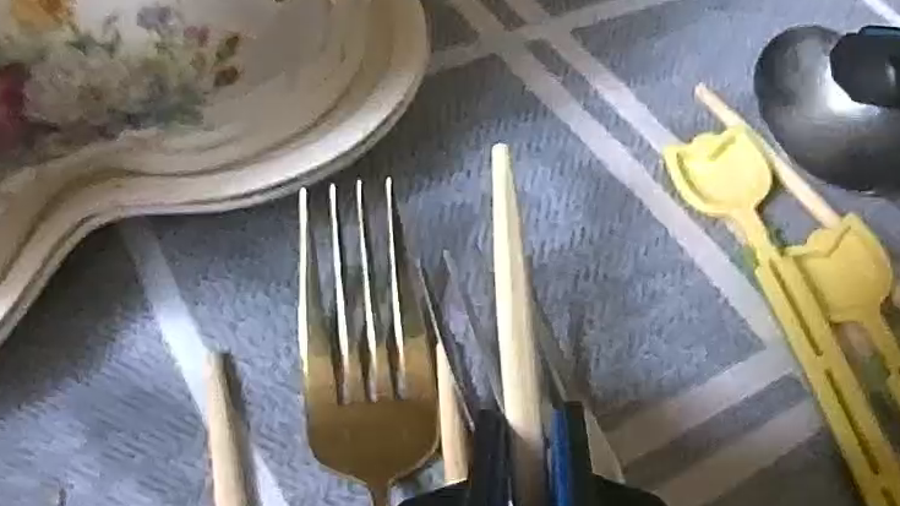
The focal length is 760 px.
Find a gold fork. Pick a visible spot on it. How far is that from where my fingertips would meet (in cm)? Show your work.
Where the fingertips would meet: at (532, 445), depth ≈ 13.1 cm
Gold fork: at (372, 392), depth ≈ 14.7 cm
Forward = object depth − fingertip depth = 14.7 − 13.1 = 1.6 cm
Right of the fingertips ≈ -3.2 cm
Down from the fingertips ≈ -0.6 cm
Straight-line distance = √(forward² + right² + down²) = √(1.6² + (-3.2)² + (-0.6)²) = 3.6 cm
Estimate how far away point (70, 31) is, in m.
0.099
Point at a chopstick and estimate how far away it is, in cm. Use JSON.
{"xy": [787, 172], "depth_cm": 19.0}
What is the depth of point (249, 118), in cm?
13.8
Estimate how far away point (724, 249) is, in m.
0.179
